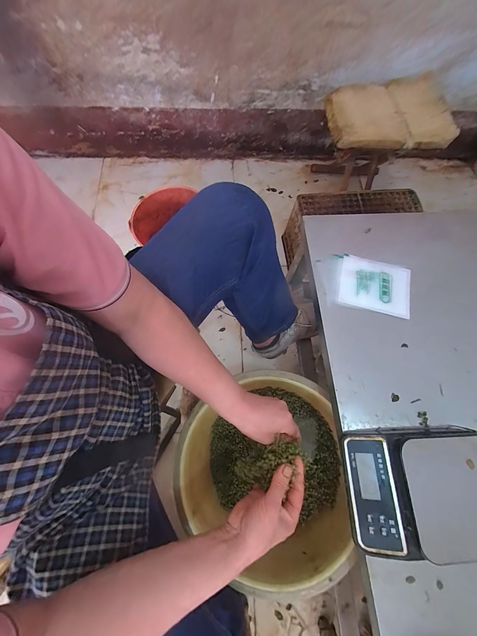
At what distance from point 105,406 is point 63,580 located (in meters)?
0.217

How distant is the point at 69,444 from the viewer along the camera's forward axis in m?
0.226

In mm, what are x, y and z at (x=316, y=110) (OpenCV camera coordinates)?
(340, -909, 1075)

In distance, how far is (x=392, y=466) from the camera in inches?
14.10

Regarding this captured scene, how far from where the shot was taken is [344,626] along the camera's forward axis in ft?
2.158

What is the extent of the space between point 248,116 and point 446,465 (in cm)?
136.4

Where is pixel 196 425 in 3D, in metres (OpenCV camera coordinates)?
(-0.097, 0.249, 0.569)

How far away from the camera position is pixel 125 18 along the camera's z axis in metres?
0.779

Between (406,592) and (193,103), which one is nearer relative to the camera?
(406,592)

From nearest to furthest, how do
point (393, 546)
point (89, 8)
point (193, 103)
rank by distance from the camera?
point (393, 546)
point (89, 8)
point (193, 103)

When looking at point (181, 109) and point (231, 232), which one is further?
point (181, 109)

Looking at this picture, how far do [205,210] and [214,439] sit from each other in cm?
53.0

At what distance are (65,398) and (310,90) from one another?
1.391 m

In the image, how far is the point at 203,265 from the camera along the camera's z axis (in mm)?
348

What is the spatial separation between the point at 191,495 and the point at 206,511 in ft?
0.152

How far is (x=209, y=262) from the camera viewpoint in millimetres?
348

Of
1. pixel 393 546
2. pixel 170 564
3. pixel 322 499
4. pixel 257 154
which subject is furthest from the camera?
pixel 257 154

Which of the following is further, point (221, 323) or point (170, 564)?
point (221, 323)

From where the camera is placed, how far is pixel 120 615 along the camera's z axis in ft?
0.813

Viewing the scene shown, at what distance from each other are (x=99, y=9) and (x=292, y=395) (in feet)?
4.262

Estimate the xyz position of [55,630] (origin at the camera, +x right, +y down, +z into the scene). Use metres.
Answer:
(-0.174, 0.296, 0.233)

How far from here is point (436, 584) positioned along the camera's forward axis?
0.346m

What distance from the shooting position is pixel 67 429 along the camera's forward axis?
8.78 inches
